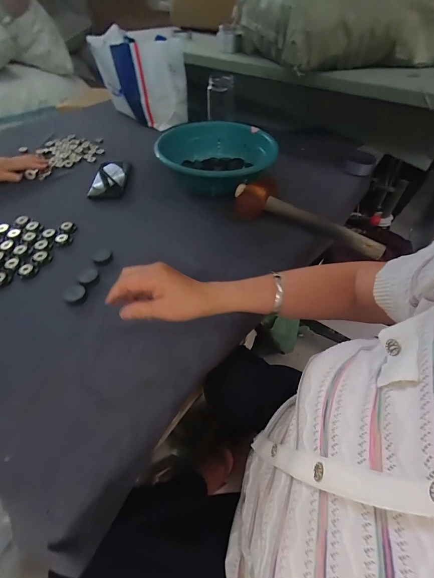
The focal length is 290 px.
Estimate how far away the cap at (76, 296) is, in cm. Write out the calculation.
Endpoints: (63, 294), (87, 294)
Real span ~ 3.8 cm
Span in the image = 87 - 63 = 24 px
Depth = focal length * real span / span in the image = 290 * 3.8 / 24 = 45.9 cm
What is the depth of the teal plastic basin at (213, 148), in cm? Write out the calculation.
Endpoints: (154, 151), (279, 151)
Real span ~ 28.5 cm
Span in the image = 279 - 154 = 125 px
Depth = focal length * real span / span in the image = 290 * 28.5 / 125 = 66.1 cm
